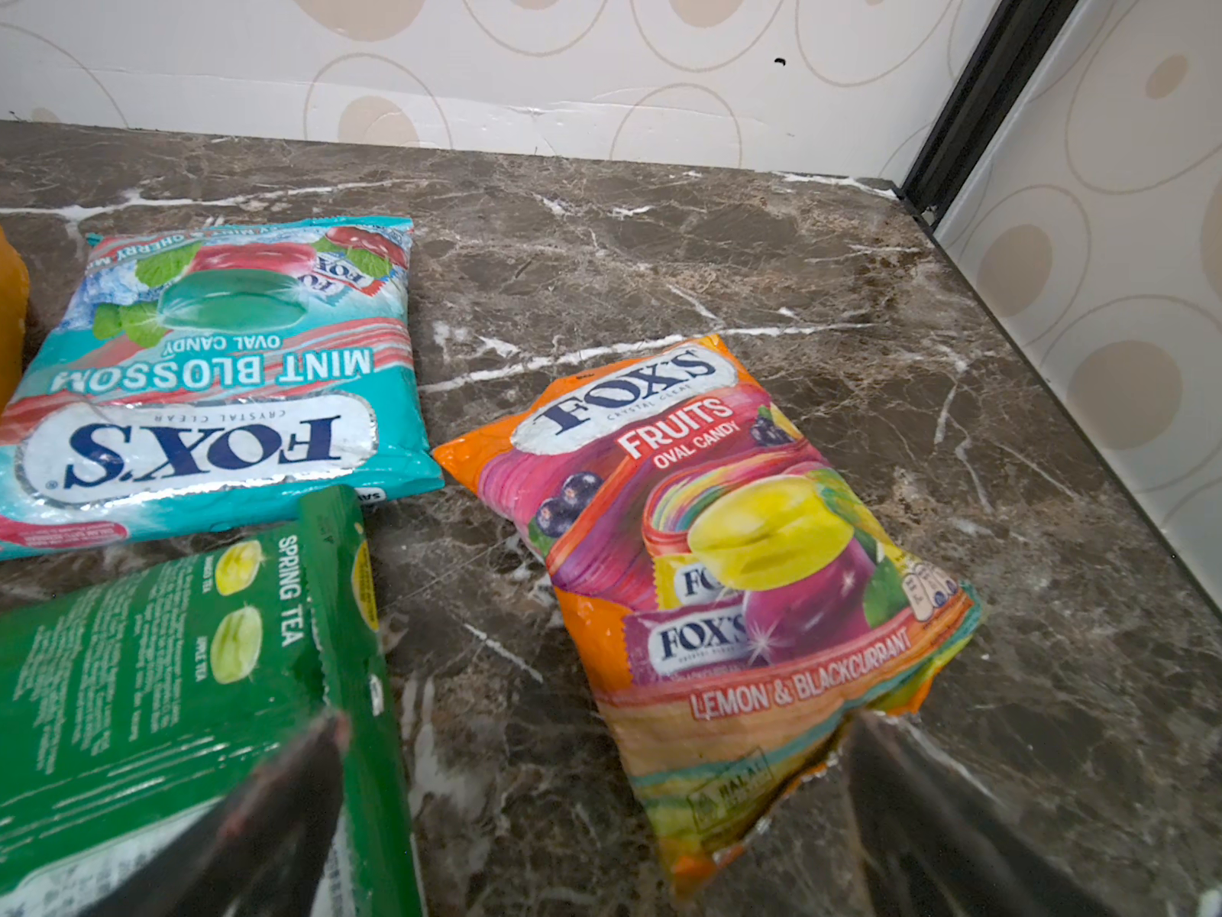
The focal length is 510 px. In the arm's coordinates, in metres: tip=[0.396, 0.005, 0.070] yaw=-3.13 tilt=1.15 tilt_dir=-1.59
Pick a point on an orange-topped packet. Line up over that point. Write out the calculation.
Orange-topped packet: at (754, 616)
Going straight down, the gripper lands at: (571, 796)
Offset right in the image ≈ 0.045 m
Offset up in the image ≈ 0.032 m
Image right, in the arm's axes = (cos(yaw), sin(yaw)) = (cos(-3.13), sin(-3.13)) = (-1.000, -0.012)
Image up, in the arm's axes = (-sin(yaw), cos(yaw)) = (0.012, -1.000)
Move = offset right × image right + offset up × image up = 0.045 × (-1.000, -0.012) + 0.032 × (0.012, -1.000) = (-0.045, -0.033) m
Target = tip + move = (0.396, 0.005) + (-0.045, -0.033) = (0.351, -0.028) m
Distance to move = √((-0.045)² + (-0.033)²) = 0.056 m
Already lined up (within 0.02 m)? 0.056 ≥ 0.02, so no
